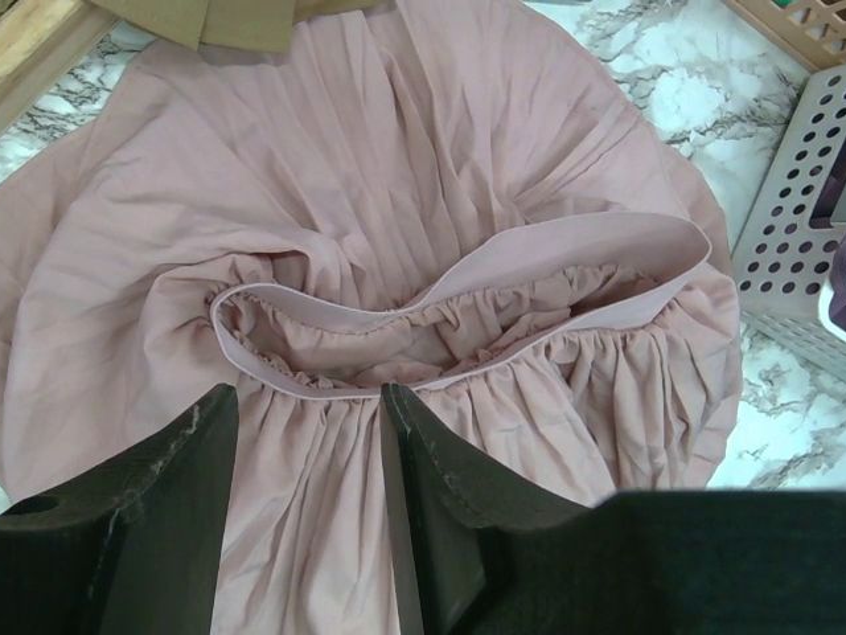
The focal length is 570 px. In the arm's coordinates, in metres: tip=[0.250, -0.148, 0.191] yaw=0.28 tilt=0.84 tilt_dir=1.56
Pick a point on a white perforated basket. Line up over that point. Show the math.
White perforated basket: at (784, 250)
Going straight down, the gripper lands at: (246, 352)
Gap right in the image ≈ 0.377 m
Gap up in the image ≈ 0.052 m
Image right, in the arm's axes = (cos(yaw), sin(yaw)) = (cos(0.28), sin(0.28)) = (0.961, 0.276)
Image up, in the arm's axes = (-sin(yaw), cos(yaw)) = (-0.276, 0.961)
Move = gap right × image right + gap up × image up = 0.377 × (0.961, 0.276) + 0.052 × (-0.276, 0.961) = (0.348, 0.154) m
New position = tip + move = (0.250, -0.148) + (0.348, 0.154) = (0.598, 0.006) m
Distance to move = √(0.348² + 0.154²) = 0.381 m
Lined up already (within 0.02 m)? 0.381 ≥ 0.02, so no
